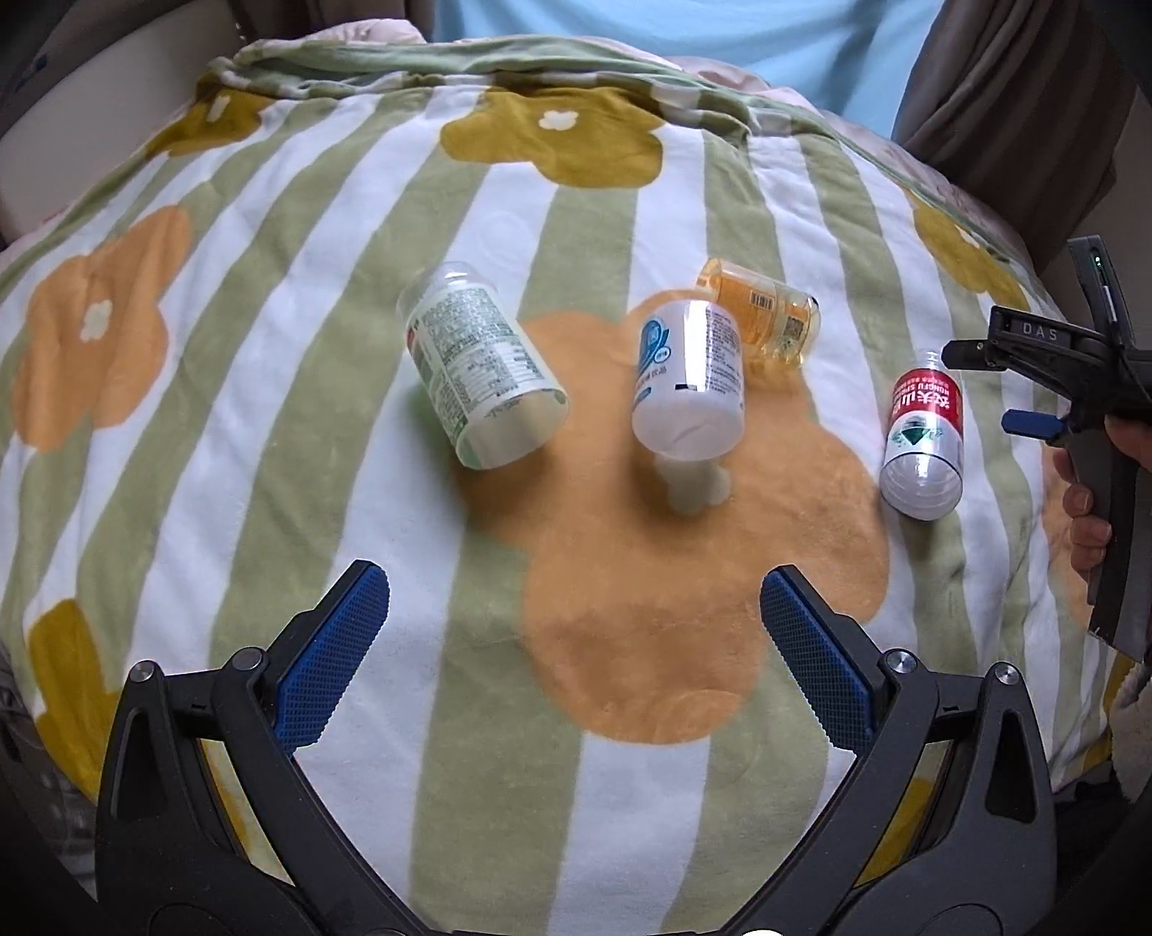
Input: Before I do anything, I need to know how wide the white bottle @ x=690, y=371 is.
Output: 5.7 centimeters
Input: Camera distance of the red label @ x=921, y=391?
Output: 23.8 centimeters
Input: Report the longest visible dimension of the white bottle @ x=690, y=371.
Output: 9.1 centimeters
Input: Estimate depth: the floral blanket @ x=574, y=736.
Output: 18.0 centimeters
